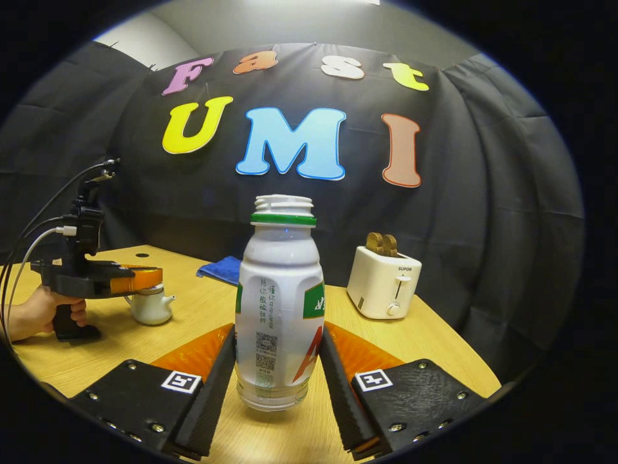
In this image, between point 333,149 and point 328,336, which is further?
point 333,149

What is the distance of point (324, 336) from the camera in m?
0.114

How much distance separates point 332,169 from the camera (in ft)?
1.960

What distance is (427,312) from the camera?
0.473m

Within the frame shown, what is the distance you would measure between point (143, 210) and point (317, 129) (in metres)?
0.794

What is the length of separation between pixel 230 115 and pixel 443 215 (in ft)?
2.828

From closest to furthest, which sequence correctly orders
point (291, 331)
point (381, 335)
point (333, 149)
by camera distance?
point (291, 331) → point (381, 335) → point (333, 149)

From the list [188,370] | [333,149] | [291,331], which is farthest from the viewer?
[333,149]

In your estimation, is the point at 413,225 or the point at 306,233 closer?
the point at 306,233

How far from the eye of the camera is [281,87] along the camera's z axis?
23.22 inches

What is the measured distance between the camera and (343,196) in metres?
0.608

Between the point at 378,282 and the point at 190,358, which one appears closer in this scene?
the point at 190,358

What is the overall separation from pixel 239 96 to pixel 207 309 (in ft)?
2.717

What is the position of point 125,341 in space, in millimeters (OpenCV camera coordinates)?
(-263, 187, 168)

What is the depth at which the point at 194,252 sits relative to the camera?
0.682 m

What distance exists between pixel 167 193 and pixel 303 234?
2.611 feet

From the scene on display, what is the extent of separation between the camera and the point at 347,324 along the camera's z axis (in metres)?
0.398

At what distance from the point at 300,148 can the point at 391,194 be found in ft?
1.071

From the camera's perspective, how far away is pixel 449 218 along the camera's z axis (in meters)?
0.598

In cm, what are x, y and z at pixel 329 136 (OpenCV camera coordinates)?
(7.5, -34.5, 59.0)

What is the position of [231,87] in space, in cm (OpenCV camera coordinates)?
(-28.5, -68.6, 60.4)

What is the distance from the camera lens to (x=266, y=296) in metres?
0.094

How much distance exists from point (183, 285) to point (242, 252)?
0.258 metres
